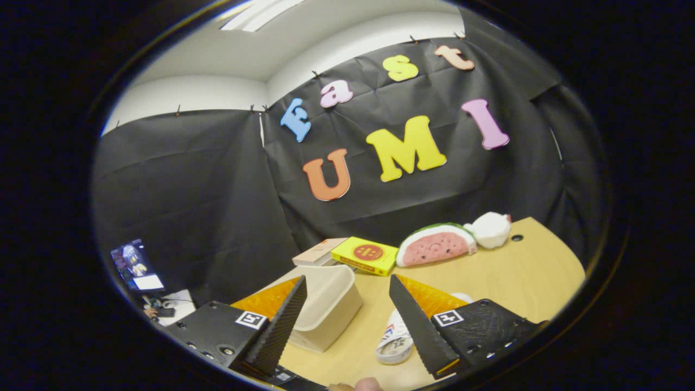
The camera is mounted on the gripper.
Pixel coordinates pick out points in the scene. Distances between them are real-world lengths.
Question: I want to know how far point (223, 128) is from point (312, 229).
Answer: Approximately 1140 mm.

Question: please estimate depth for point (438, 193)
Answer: Approximately 800 mm.

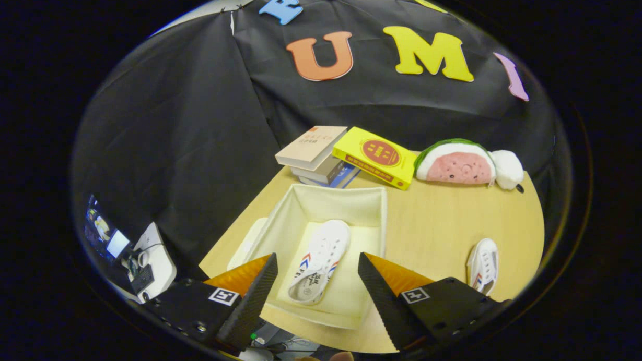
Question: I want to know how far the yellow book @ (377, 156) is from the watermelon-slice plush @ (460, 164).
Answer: Approximately 273 mm.

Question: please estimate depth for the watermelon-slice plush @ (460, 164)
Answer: Approximately 365 mm.

